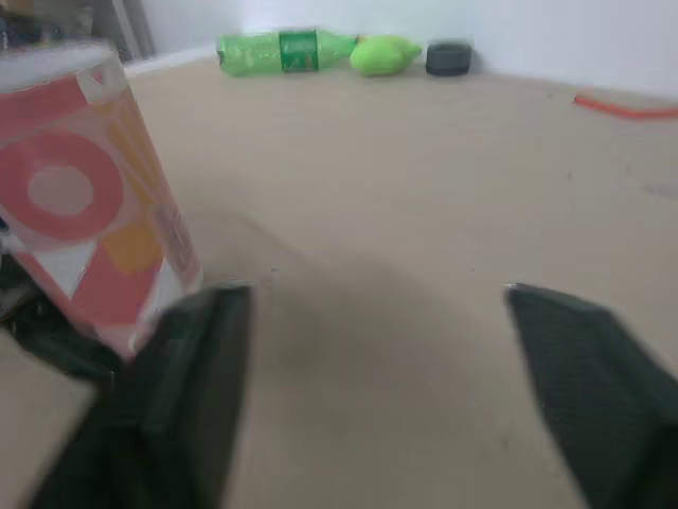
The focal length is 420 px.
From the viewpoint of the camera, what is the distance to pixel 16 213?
14.4 cm

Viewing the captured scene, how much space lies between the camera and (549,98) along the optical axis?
0.523 metres

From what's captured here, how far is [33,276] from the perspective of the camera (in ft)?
0.539

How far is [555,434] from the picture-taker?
0.080 m

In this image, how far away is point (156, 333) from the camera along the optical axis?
6.8 cm

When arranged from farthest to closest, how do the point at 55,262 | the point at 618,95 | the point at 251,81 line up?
1. the point at 251,81
2. the point at 618,95
3. the point at 55,262

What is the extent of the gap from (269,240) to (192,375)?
0.250 m

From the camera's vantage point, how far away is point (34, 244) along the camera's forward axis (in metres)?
0.153

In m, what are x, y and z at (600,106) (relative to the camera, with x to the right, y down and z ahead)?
(0.298, -0.172, 0.473)

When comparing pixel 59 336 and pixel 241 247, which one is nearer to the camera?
pixel 59 336

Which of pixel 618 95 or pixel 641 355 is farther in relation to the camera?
pixel 618 95

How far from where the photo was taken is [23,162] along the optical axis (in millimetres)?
135

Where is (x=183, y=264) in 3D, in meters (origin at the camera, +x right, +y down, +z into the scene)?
(-0.076, 0.004, 0.201)

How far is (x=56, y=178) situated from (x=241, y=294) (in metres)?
0.101

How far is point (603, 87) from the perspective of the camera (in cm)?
51.6

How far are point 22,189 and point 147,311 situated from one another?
0.232 feet

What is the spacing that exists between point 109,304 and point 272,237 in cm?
14.5
